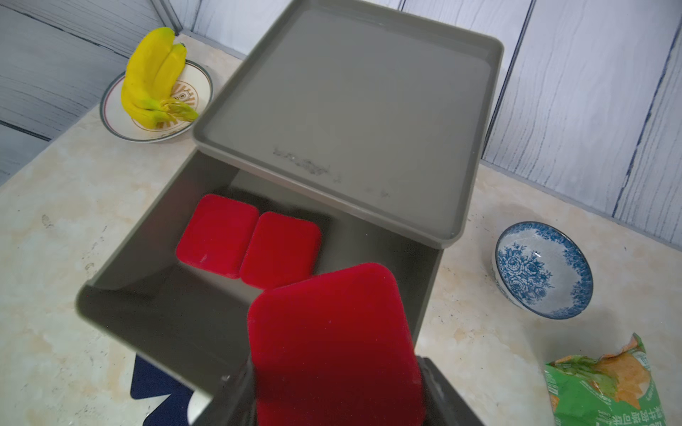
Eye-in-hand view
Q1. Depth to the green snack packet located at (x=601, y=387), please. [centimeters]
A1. 25.5 cm.

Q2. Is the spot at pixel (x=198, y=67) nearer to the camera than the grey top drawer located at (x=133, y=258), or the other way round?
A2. The grey top drawer located at (x=133, y=258).

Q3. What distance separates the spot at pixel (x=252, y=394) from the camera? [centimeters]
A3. 7.8 cm.

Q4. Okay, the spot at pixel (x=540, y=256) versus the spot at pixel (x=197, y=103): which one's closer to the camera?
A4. The spot at pixel (x=540, y=256).

